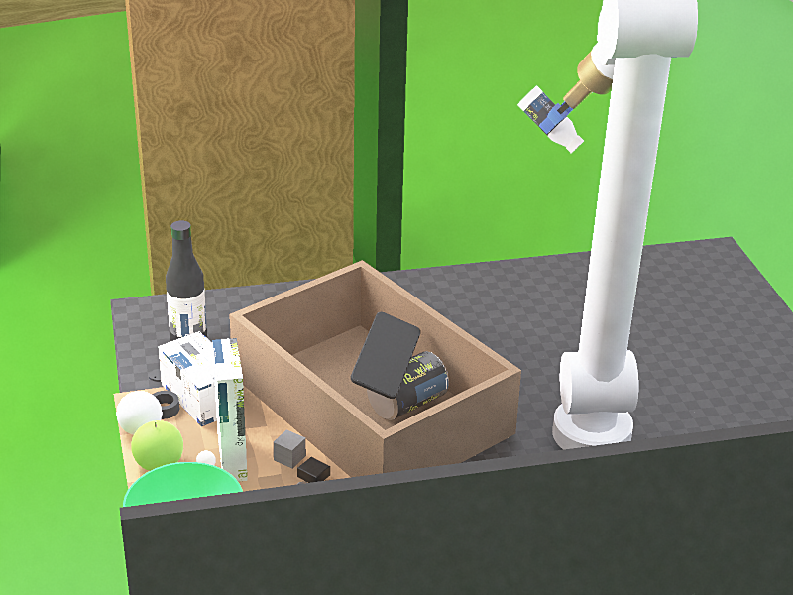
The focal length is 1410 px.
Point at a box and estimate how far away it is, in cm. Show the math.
Location: (190, 375)
Edge pixels: (184, 337), (189, 413)
Apparent span = √((189 - 184)² + (413 - 337)²) = 76 px
Real span ≈ 12.1 cm
Depth = focal length × real span / apparent span = 1410 × 12.1 / 76 = 224.5 cm
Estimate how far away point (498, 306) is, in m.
2.43
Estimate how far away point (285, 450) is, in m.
2.05
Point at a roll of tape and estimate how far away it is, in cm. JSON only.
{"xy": [168, 399], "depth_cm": 217.5}
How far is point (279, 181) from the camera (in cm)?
337.2
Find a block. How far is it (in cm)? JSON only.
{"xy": [313, 470], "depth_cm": 202.8}
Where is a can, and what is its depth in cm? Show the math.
Location: (413, 387)
Edge pixels: (371, 404), (445, 367)
Apparent span = √((445 - 371)² + (404 - 367)²) = 83 px
Real span ≈ 12.7 cm
Depth = focal length × real span / apparent span = 1410 × 12.7 / 83 = 215.7 cm
